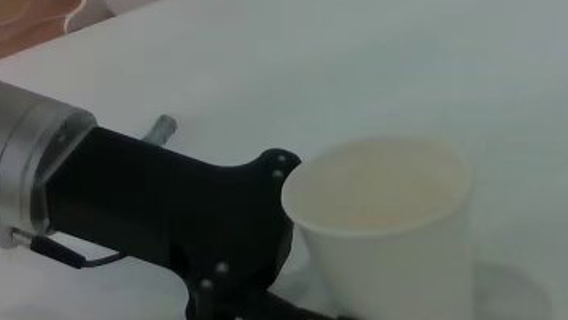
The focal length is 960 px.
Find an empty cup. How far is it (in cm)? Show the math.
Location: (382, 244)
Edge pixels: (330, 288), (470, 214)
Size in the image = sqrt((470 - 330)^2 + (288 - 214)^2) = 158 px
Real size ≈ 6.3 cm
Distance from the camera = focal length * real size / size in the image = 960 * 6.3 / 158 = 38.3 cm
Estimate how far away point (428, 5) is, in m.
0.70
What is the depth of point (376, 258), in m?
0.35
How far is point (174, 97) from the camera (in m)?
0.65
